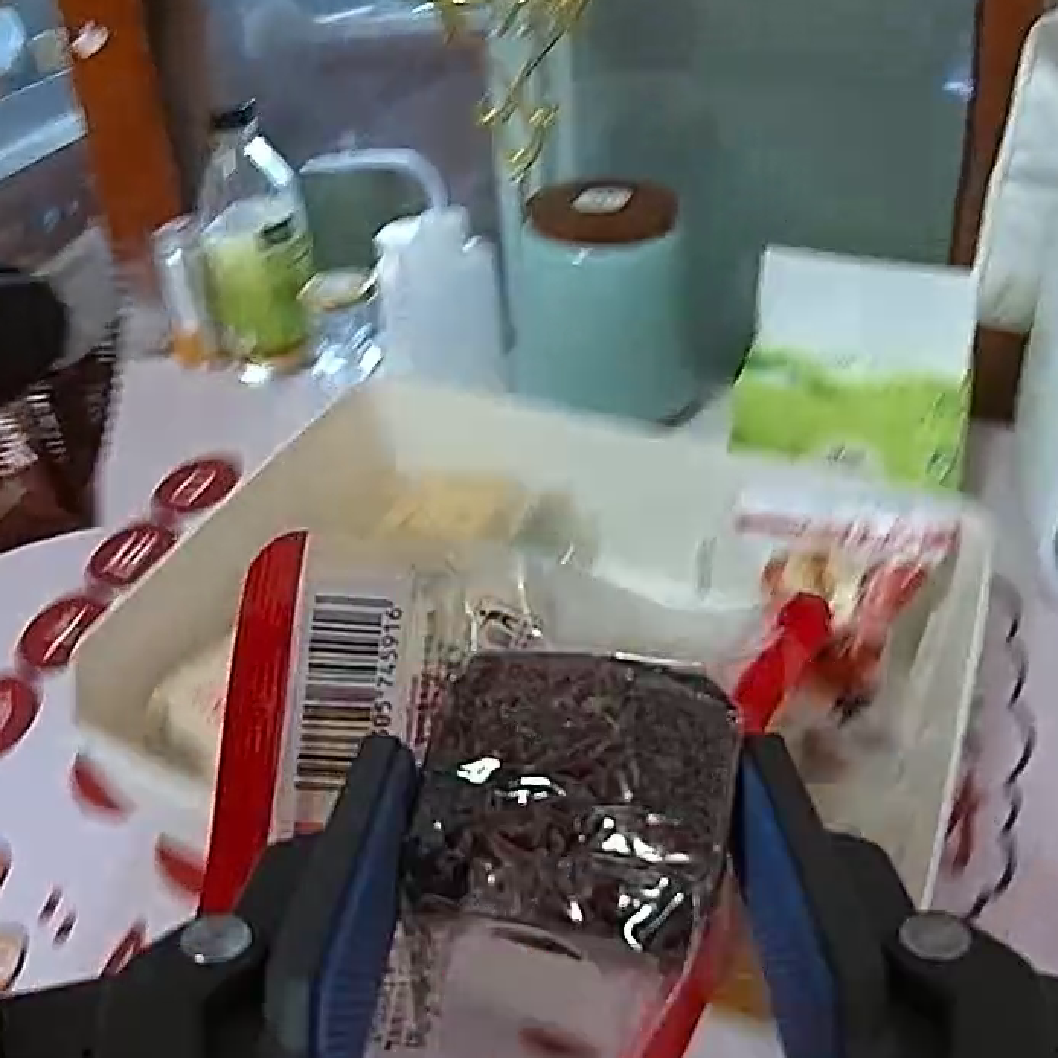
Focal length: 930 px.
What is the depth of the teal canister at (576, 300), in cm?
54.0
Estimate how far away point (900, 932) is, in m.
0.08
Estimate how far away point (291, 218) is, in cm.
59.7
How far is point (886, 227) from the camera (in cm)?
55.5
